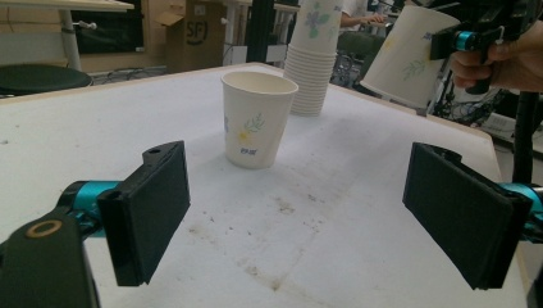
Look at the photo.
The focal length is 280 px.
<question>Find the distance between pixel x=9, y=221 and the camera.</question>
<answer>7.1 inches, roughly.</answer>
<question>Less than 20 inches between the lens and pixel x=360, y=227?</question>
<answer>yep</answer>
<question>Please tell me the depth of pixel x=219, y=161 as seen from the camera.</question>
<answer>11.1 inches.</answer>
<question>depth of pixel x=92, y=42</question>
<answer>Its depth is about 87.6 inches.</answer>
<question>What depth does the camera see pixel x=474, y=158 at?</question>
<answer>15.7 inches.</answer>
<question>Looking at this photo, is pixel x=44, y=25 farther from the camera than pixel x=94, y=223?</question>
<answer>yep</answer>
